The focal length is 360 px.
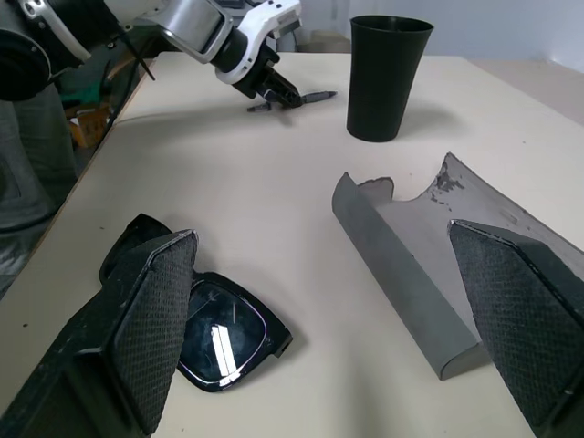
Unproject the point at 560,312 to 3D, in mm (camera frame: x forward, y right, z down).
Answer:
(61, 46, 16)

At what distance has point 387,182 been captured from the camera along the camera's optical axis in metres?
0.295

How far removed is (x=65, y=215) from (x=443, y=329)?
286 mm

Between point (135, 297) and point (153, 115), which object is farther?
point (153, 115)

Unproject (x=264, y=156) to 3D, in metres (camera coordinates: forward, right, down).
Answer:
(0.367, -0.026, -0.062)

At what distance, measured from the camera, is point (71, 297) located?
225mm

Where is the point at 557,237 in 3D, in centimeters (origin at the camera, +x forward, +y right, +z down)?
(26.7, 19.8, 1.5)

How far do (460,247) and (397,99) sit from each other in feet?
1.026

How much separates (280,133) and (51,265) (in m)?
0.258

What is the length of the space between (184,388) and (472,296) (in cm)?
15.1

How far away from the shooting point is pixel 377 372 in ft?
0.625

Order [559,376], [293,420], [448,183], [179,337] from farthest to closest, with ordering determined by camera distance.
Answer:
[448,183] → [293,420] → [179,337] → [559,376]

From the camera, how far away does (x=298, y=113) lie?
455 mm

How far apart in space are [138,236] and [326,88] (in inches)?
14.89

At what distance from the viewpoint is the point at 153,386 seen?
6.9 centimetres

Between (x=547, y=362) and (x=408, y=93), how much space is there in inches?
14.28

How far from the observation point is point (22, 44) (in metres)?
0.285

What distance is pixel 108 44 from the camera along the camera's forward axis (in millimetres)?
328

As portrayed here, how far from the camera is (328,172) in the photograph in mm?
347

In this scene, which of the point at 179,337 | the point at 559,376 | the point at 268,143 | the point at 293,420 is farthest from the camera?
the point at 268,143

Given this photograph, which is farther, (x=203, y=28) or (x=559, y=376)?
(x=203, y=28)

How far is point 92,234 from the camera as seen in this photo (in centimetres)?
27.0
